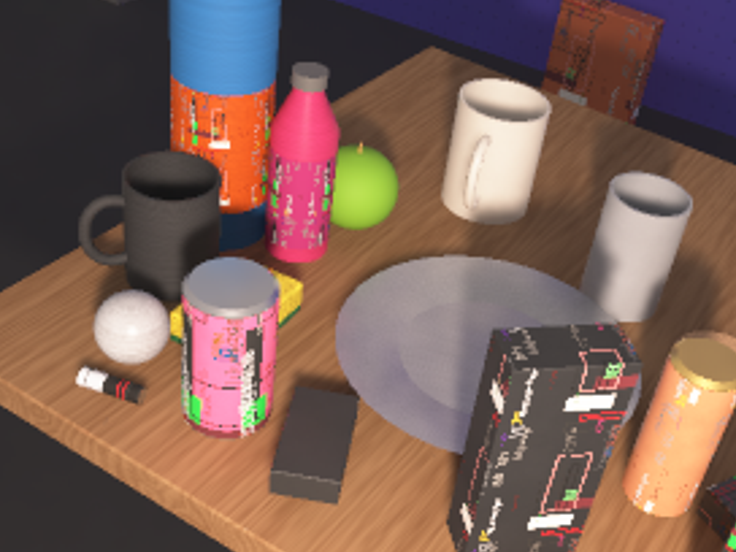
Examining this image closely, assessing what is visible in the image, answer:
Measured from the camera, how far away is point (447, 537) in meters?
0.709

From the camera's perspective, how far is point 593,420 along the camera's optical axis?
0.624m

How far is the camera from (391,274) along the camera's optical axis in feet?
3.023

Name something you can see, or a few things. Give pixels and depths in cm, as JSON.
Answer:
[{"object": "bottle", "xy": [301, 169], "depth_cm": 88.4}, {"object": "ball", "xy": [131, 326], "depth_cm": 77.8}, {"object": "box", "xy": [539, 439], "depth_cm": 62.4}]

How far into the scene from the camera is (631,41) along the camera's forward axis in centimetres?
265.5

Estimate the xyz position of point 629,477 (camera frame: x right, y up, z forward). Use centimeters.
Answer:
(19.1, -14.7, 74.5)

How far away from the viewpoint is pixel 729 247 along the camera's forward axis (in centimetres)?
104.6

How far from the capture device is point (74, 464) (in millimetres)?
1706

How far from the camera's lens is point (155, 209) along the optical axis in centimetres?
82.5

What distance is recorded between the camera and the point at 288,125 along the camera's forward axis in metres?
0.870

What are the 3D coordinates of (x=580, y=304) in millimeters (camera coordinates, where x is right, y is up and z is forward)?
(190, -25, 918)
